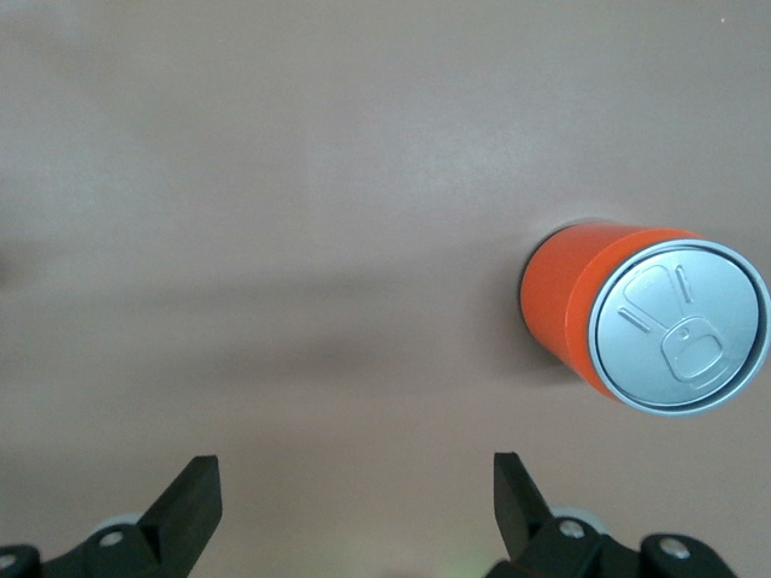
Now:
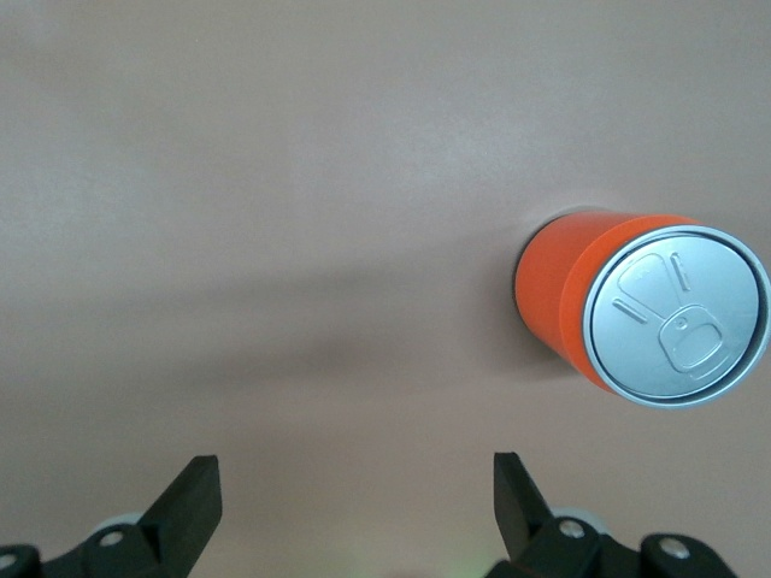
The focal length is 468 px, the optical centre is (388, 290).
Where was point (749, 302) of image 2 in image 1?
[749, 316]
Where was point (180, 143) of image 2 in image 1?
[198, 141]
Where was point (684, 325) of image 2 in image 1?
[686, 336]
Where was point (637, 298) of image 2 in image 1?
[642, 307]
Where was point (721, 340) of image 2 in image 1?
[721, 351]
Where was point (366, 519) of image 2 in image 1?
[366, 517]
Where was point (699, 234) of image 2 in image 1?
[703, 248]
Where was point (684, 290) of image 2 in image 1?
[687, 302]
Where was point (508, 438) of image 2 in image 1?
[509, 440]
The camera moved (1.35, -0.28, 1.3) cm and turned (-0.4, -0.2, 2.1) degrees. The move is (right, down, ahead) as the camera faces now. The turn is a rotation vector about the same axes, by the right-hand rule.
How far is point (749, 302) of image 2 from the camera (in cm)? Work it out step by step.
Same point in image 1: (749, 316)
Lens distortion: small
With the camera's turn undone = (749, 316) rotated by (0.4, 0.2, -2.1) degrees = (752, 299)
Shift in x = 752 - 749 = 3 px, too small to triangulate
Depth by eye ≈ 40.2 cm
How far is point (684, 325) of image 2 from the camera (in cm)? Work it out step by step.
Same point in image 1: (686, 336)
Lens distortion: small
With the camera's turn undone = (686, 336) rotated by (0.4, 0.2, -2.1) degrees = (690, 322)
Shift in x = 690 - 684 = 6 px, too small to triangulate
Depth by eye ≈ 40.4 cm
